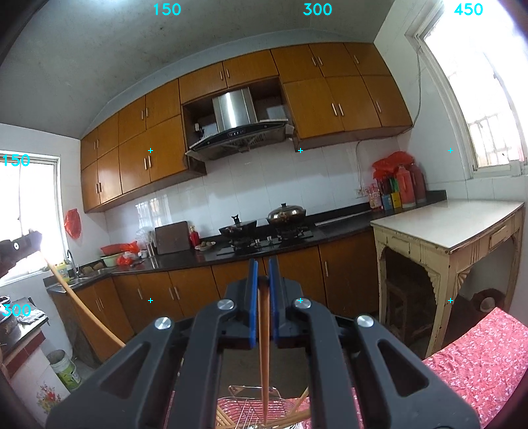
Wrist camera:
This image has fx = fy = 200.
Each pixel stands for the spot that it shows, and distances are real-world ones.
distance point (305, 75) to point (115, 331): 286 centimetres
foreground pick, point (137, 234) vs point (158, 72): Point (158, 72)
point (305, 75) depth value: 138 centimetres
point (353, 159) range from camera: 176 centimetres
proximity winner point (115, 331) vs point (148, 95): Point (115, 331)
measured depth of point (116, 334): 129 centimetres
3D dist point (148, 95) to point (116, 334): 236 centimetres
